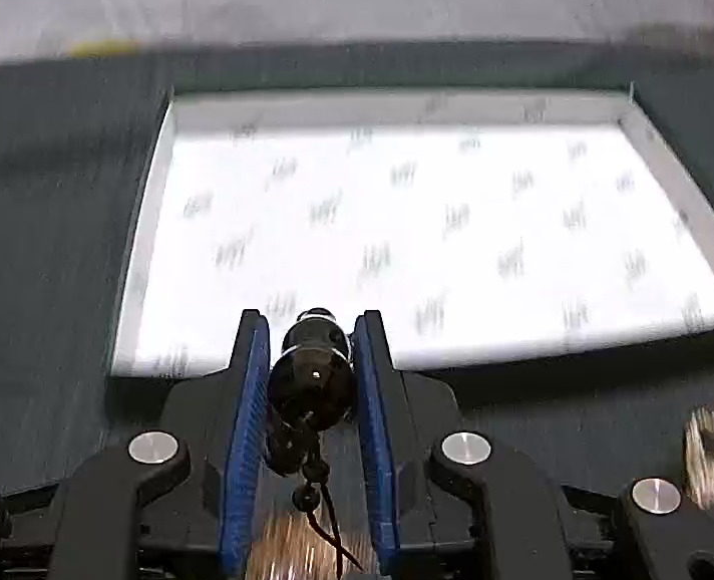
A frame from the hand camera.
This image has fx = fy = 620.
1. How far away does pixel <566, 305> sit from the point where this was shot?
12.2 inches
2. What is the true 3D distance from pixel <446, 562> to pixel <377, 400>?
1.2 inches
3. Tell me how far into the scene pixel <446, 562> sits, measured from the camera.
2.7 inches
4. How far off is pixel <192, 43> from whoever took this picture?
20.1 inches
